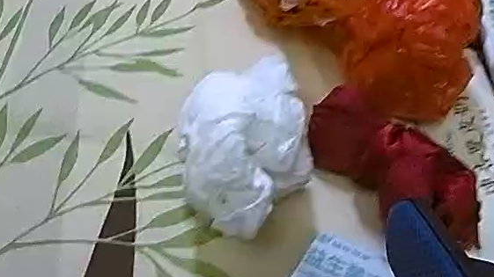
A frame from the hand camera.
If the red wad seen at (391, 156) were turned to face away from the white wad seen at (241, 138), which way would it face in the image, left or right?
right
Which direction, right or left, must x grow across the image so that the white wad seen at (241, 138) gets a larger x than the red wad seen at (391, 156)?
left
